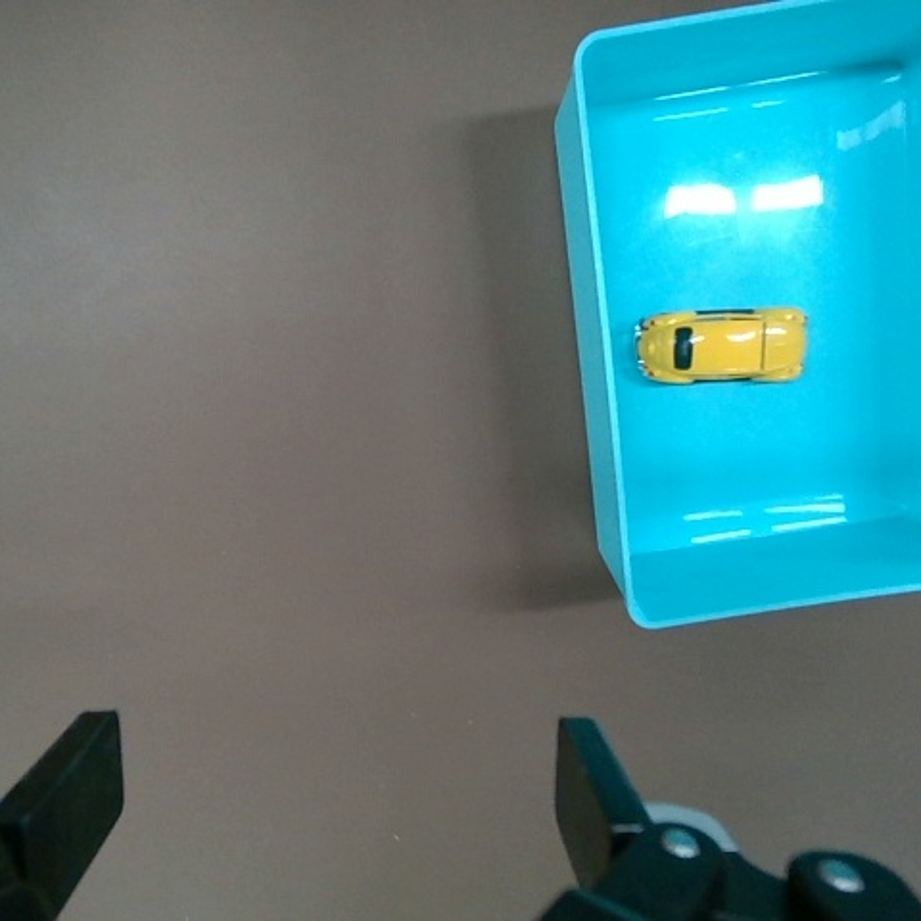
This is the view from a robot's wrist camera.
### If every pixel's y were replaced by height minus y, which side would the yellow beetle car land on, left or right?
right

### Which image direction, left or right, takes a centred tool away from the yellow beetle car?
left

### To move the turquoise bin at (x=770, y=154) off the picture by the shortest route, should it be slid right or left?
right

